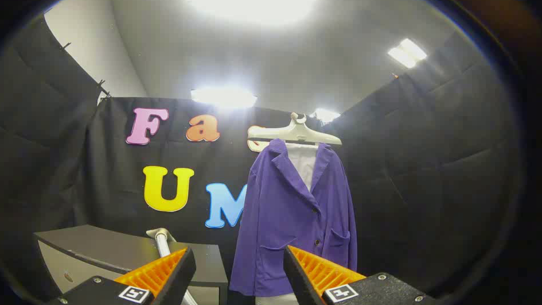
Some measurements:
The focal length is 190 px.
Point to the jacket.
(296,219)
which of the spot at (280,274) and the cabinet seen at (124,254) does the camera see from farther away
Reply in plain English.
Between the spot at (280,274) and the cabinet seen at (124,254), the one lying at greater depth is the spot at (280,274).
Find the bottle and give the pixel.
I can't find the bottle in this picture.
